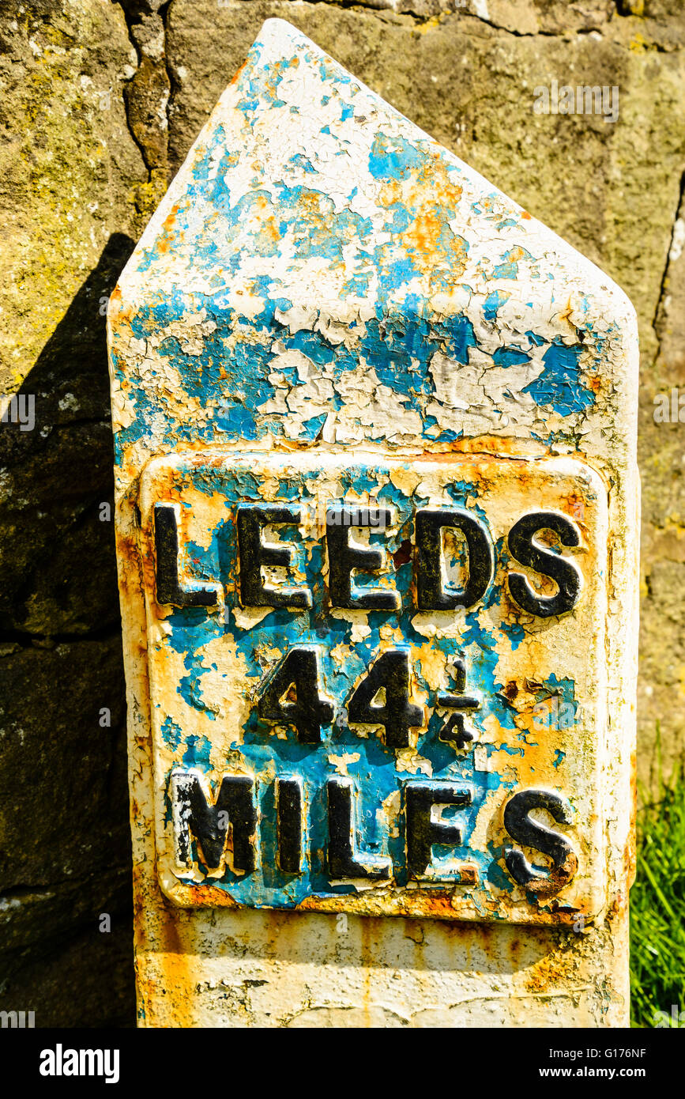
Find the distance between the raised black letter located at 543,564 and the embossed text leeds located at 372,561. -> 9.7 centimetres
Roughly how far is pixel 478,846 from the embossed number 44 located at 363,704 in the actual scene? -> 10.8 centimetres
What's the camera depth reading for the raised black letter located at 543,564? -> 65.2 centimetres
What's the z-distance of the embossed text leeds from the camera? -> 66.1 centimetres
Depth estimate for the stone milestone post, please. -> 66.7 centimetres
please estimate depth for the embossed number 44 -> 67.1 centimetres
